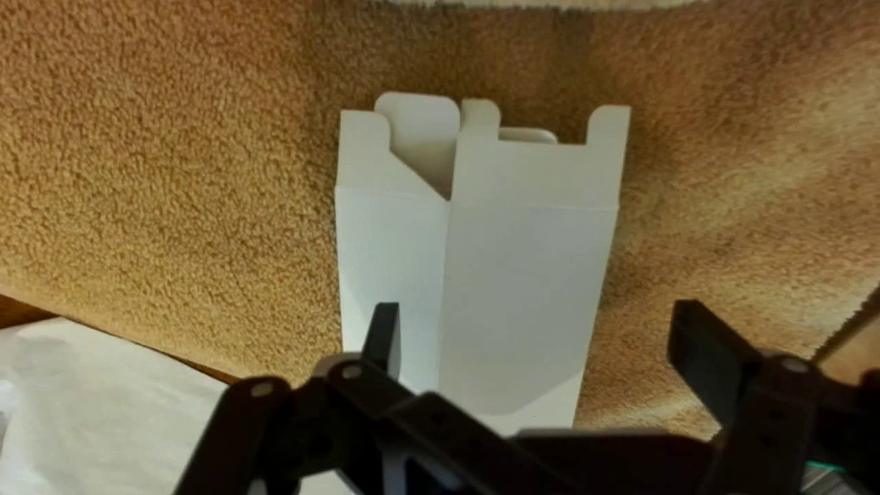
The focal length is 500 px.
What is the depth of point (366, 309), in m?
0.18
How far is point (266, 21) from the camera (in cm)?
15.3
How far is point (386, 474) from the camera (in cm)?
9.7
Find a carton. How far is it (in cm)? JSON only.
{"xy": [522, 276], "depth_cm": 16.6}
